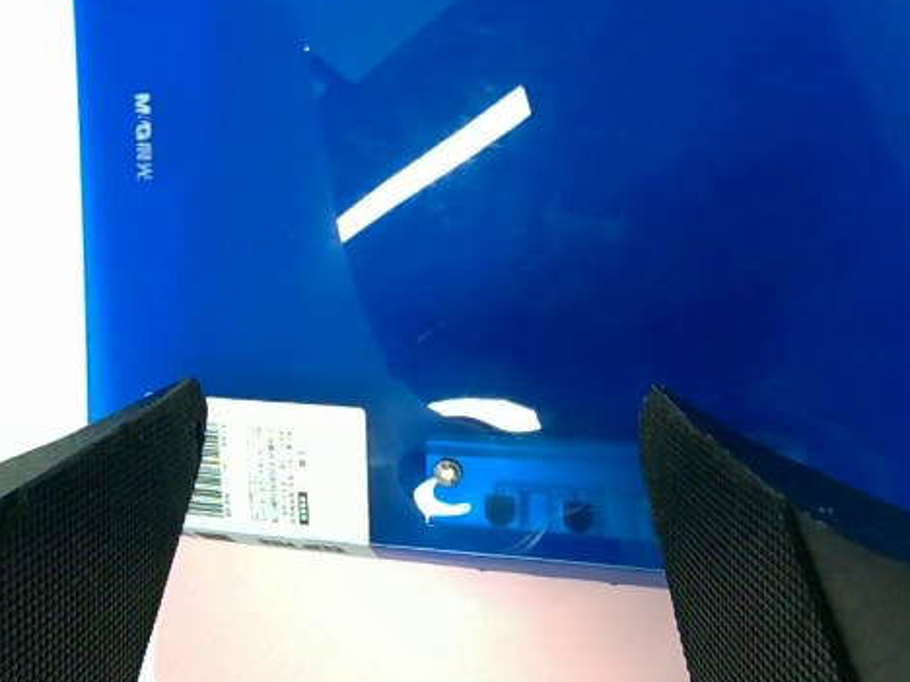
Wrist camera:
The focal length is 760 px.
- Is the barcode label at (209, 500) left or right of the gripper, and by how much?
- I need to move sideways to line up with the barcode label at (209, 500), and the move is 6.6 cm left.
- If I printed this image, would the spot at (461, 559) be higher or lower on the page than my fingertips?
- In the image, the spot at (461, 559) appears lower than the fingertips.
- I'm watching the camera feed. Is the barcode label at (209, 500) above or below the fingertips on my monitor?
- The barcode label at (209, 500) appears below the fingertips in the shot.
